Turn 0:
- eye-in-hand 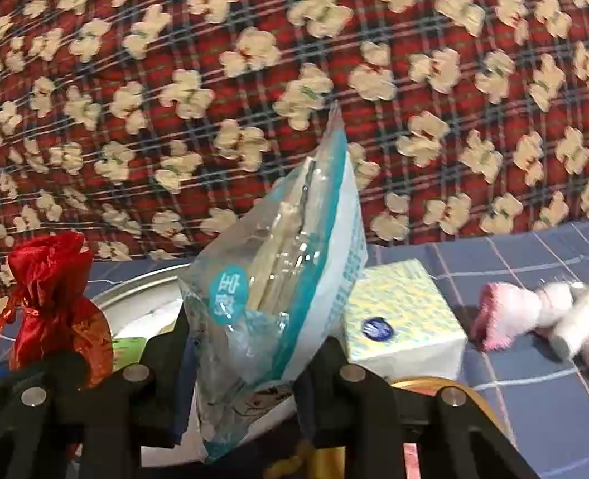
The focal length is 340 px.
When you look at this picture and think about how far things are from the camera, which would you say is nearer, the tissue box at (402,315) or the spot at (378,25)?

the tissue box at (402,315)

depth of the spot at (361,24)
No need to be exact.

360 millimeters

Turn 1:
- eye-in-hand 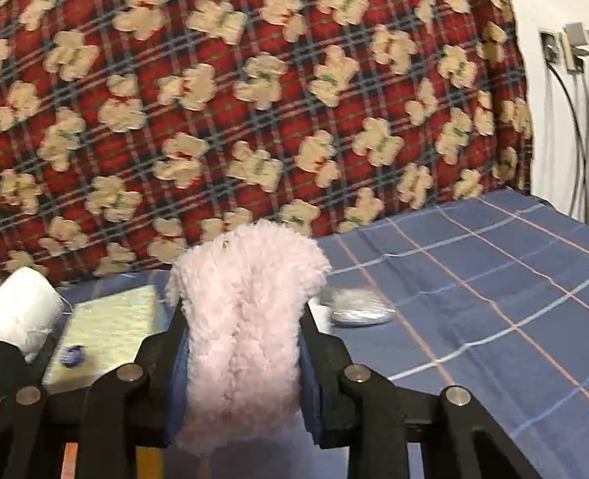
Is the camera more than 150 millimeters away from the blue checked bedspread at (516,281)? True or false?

true

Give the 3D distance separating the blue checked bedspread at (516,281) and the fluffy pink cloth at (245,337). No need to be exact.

336 millimeters

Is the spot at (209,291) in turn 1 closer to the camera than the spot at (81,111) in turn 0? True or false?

true

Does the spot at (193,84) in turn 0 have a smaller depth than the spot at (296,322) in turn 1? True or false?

false

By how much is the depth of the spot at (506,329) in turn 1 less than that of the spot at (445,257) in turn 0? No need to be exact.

182 millimeters

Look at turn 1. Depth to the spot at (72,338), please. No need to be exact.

243 millimeters

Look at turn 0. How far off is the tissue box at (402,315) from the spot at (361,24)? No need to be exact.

337 millimeters

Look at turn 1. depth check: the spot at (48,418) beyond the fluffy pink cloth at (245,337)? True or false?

false

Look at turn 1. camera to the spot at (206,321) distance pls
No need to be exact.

99 millimeters

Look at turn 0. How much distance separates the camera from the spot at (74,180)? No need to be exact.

490 millimeters

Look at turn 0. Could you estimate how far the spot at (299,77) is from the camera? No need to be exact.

396 millimeters

